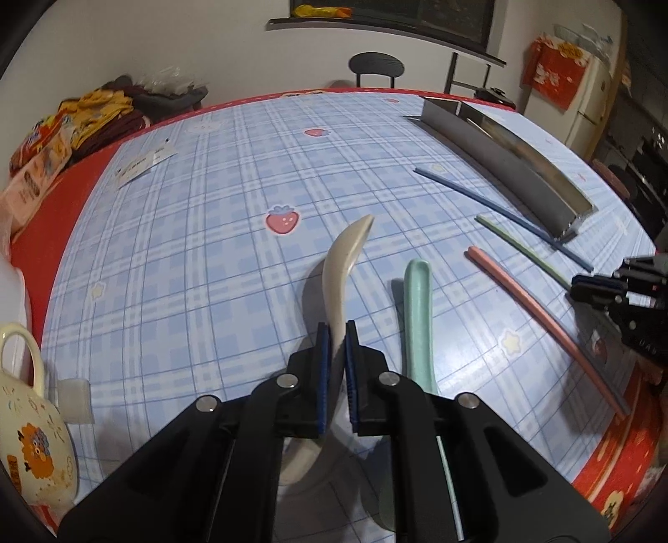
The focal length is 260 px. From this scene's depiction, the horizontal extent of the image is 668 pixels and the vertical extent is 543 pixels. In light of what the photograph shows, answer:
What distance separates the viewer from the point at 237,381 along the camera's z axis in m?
0.11

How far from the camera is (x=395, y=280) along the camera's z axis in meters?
0.15

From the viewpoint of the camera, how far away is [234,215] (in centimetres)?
18.5

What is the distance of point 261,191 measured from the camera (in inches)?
7.98

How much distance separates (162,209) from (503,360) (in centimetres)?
28.4

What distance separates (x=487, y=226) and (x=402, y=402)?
0.18 m

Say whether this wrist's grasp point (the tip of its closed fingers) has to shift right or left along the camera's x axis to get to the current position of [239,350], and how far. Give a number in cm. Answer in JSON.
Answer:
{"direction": "left", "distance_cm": 4.9}

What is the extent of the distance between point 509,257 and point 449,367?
4.42 inches

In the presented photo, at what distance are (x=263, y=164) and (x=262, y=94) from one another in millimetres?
1017

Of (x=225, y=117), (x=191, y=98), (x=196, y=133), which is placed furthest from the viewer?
(x=191, y=98)

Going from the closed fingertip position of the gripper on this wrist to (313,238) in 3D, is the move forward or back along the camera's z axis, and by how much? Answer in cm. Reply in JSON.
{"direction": "forward", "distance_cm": 4.3}

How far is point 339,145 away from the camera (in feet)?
0.85

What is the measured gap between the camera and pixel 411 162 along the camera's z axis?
24.5 centimetres

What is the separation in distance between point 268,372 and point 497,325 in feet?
0.45

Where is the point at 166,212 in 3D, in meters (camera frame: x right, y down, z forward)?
(-0.146, -0.048, 0.186)

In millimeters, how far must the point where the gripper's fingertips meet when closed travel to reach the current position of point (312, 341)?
11

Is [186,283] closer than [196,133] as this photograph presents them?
Yes

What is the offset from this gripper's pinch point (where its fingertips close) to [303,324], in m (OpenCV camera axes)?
(-0.016, -0.005, 0.005)

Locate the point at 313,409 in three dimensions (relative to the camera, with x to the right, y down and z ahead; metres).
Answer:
(-0.006, 0.039, 0.064)

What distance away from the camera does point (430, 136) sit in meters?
0.30

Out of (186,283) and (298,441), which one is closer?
(298,441)

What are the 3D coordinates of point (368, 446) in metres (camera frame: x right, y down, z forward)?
(0.016, 0.083, 0.097)

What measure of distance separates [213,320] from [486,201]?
247 mm

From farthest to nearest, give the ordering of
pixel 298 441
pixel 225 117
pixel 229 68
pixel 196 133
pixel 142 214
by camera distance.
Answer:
pixel 229 68 → pixel 225 117 → pixel 196 133 → pixel 142 214 → pixel 298 441

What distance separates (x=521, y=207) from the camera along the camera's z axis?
217 mm

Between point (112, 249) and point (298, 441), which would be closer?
point (298, 441)

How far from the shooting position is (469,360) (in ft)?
0.41
